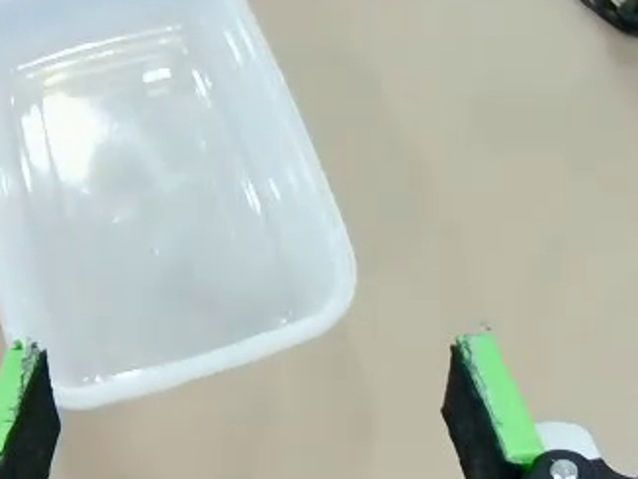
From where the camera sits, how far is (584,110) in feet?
2.110

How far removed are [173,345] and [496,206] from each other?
0.287m

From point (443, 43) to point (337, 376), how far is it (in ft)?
1.075

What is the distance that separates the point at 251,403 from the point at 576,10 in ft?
1.699

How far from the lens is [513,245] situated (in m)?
0.578

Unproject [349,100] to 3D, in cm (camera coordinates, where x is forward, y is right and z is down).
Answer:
(60.4, 2.7, -11.9)

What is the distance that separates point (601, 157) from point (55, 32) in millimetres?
498

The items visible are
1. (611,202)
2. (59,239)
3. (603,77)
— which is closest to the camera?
(59,239)

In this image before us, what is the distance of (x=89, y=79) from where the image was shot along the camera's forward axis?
56.4cm

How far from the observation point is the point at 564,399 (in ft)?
1.754

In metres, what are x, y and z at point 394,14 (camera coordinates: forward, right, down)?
(0.649, 0.074, -0.212)

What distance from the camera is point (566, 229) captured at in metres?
0.592

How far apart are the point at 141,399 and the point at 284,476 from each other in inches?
4.48

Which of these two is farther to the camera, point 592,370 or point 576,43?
point 576,43

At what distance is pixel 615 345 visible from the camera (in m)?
0.559

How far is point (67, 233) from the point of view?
51.1cm

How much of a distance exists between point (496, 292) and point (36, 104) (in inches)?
15.91

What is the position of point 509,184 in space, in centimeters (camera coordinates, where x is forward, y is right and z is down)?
(59.9, 16.5, -4.5)

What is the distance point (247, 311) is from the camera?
0.515 m

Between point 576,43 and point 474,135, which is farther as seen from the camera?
point 576,43

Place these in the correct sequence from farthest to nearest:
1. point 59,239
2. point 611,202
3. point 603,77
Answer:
point 603,77 > point 611,202 > point 59,239

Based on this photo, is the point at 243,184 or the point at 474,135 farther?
the point at 474,135

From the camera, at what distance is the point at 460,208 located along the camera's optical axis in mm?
582
